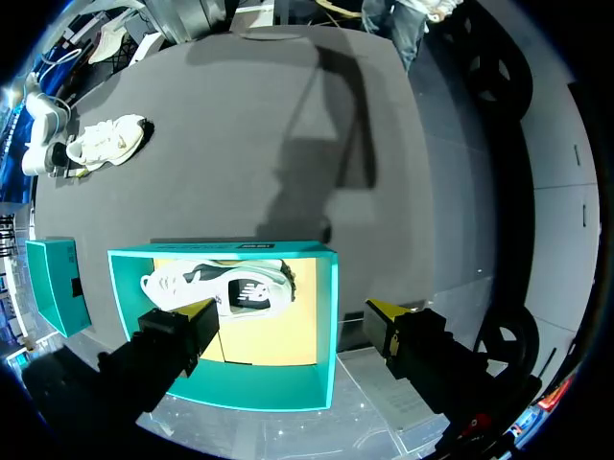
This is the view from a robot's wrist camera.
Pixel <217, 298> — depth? 27 centimetres.
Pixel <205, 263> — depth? 33 centimetres.
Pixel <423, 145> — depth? 40 centimetres.
